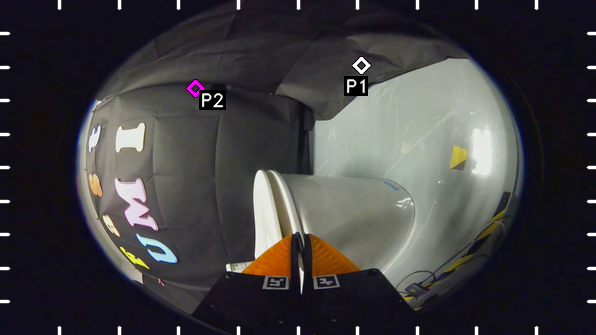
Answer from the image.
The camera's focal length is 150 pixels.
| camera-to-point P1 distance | 39.3 centimeters. |
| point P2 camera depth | 47.1 centimeters. |
